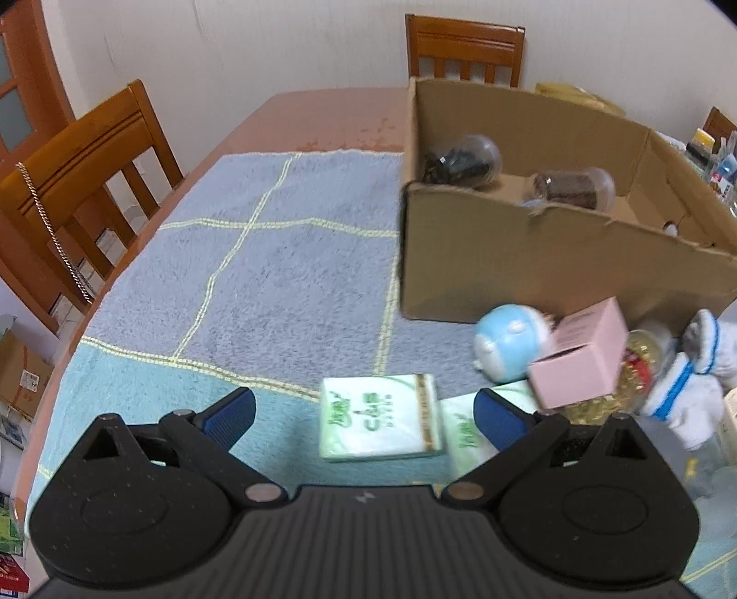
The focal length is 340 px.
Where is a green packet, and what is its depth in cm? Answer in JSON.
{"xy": [369, 417], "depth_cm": 17.6}
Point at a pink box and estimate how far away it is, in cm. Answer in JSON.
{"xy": [579, 365], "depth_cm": 13.4}
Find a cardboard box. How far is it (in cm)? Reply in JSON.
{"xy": [477, 252], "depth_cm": 17.4}
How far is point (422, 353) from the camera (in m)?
0.219
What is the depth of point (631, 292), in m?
0.170
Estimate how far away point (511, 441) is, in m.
0.102
